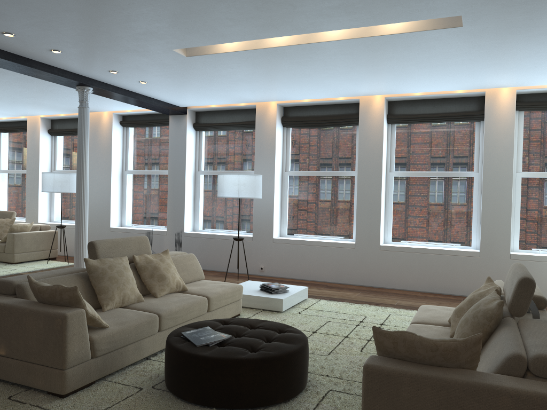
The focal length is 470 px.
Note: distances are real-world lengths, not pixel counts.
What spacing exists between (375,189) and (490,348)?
5.00 metres

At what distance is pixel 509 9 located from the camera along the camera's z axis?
12.8ft

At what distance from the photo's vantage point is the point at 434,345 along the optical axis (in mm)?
2255

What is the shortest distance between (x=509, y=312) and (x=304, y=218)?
5.46m

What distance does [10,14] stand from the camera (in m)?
4.33

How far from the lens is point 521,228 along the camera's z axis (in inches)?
275

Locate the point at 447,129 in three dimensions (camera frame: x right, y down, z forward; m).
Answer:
(2.73, -1.18, 7.41)

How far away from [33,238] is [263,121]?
4945 mm

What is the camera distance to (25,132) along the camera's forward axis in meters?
11.1

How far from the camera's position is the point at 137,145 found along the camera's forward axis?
9826mm

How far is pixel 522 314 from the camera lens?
2930 millimetres

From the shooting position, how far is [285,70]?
6.01 m

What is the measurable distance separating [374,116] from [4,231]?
7435 millimetres

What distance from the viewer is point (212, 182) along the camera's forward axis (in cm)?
906

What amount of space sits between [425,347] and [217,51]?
416cm

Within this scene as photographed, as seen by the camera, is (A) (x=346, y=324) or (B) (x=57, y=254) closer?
(A) (x=346, y=324)

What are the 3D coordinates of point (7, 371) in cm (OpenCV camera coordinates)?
(-185, 116, 331)

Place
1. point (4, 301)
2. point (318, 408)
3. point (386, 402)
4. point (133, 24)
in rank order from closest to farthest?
point (386, 402) < point (318, 408) < point (4, 301) < point (133, 24)

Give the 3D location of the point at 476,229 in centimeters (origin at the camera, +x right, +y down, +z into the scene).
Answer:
(309, 37, 721)

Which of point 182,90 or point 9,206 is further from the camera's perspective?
point 9,206

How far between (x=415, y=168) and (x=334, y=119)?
1.56 metres

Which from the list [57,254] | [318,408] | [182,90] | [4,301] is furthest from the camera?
[57,254]
